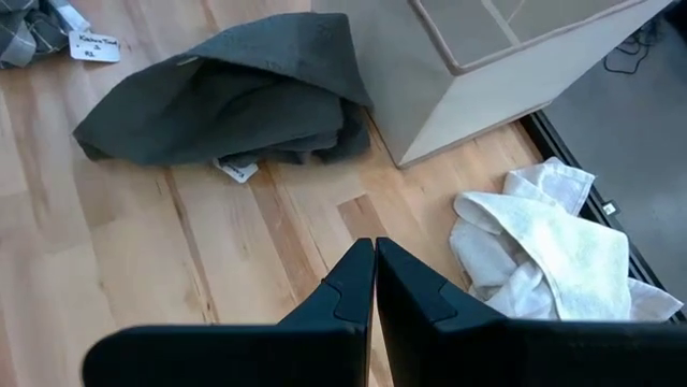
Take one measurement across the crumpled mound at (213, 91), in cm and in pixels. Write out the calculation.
True size ≈ 26.7 cm
Endpoints: (104, 97), (363, 85)
Size in the image = √((363 − 104)² + (97 − 85)²) = 259 px
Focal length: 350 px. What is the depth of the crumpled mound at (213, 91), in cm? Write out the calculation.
Distance = focal length × true size / size in the image = 350 × 26.7 / 259 = 36.1 cm
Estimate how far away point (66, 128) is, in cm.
40.9
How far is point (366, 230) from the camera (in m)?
0.43
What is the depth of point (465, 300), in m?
0.07
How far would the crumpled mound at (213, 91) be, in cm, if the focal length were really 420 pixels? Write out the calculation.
Distance = focal length × true size / size in the image = 420 × 26.7 / 259 = 43.3 cm
